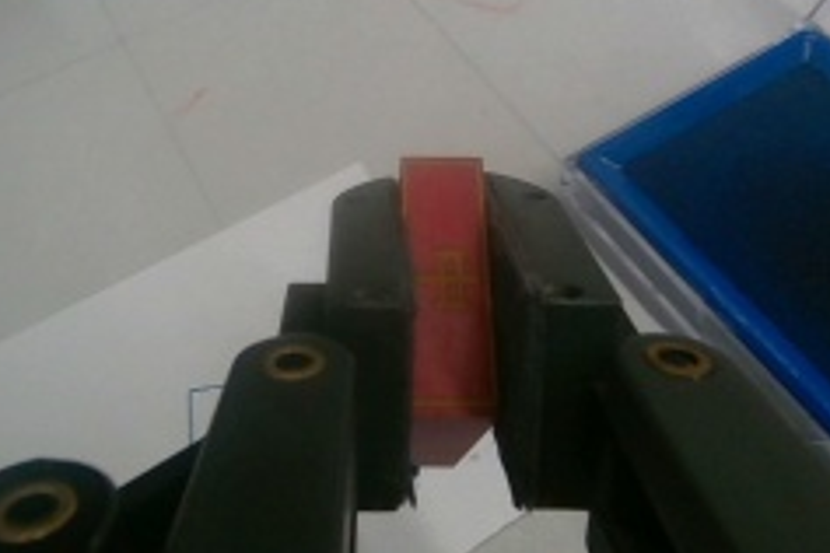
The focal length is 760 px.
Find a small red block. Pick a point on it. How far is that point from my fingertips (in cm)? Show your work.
Where the fingertips would meet: at (429, 257), depth ≈ 11.2 cm
Small red block: at (443, 295), depth ≈ 9.5 cm
Ahead = object depth - fingertip depth = 9.5 - 11.2 = -1.7 cm
Right of the fingertips ≈ 0.0 cm
Down from the fingertips ≈ 0.4 cm
Total distance = √(ahead² + right² + down²) = √((-1.7)² + 0.0² + 0.4²) = 1.7 cm
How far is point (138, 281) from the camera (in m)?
0.207
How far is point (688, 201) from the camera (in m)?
0.186
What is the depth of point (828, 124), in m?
0.195
